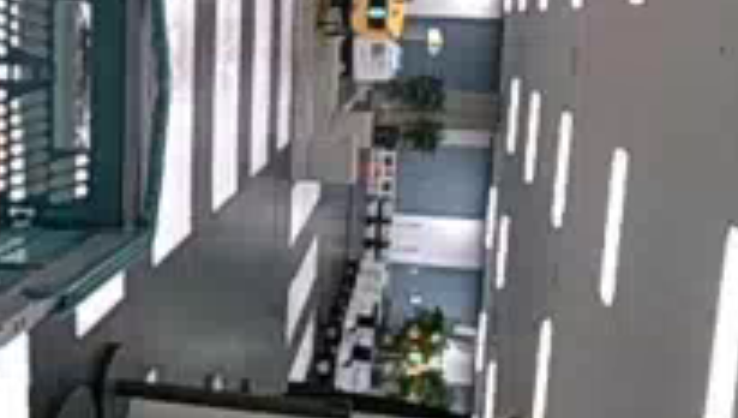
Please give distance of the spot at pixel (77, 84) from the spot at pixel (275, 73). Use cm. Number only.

528

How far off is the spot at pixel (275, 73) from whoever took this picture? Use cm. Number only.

560

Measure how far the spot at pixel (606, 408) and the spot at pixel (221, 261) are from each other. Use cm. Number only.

358

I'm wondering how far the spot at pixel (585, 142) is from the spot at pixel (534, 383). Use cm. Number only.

305

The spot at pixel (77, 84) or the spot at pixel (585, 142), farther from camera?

spot at pixel (585, 142)

